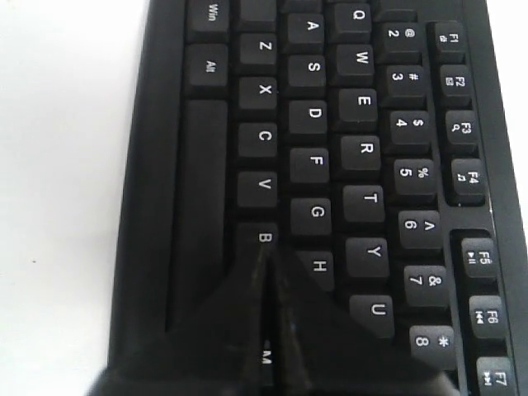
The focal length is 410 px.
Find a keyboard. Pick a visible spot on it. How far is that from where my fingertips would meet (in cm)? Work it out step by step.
Where the fingertips would meet: pixel (268, 296), depth ≈ 12.0 cm
Keyboard: pixel (332, 129), depth ≈ 15.6 cm
Ahead = object depth - fingertip depth = 15.6 - 12.0 = 3.6 cm
Right of the fingertips ≈ 2.5 cm
Down from the fingertips ≈ -5.4 cm
Straight-line distance = √(ahead² + right² + down²) = √(3.6² + 2.5² + (-5.4)²) = 7.0 cm
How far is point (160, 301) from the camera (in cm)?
14.0
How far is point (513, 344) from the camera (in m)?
0.136
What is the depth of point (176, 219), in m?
0.147
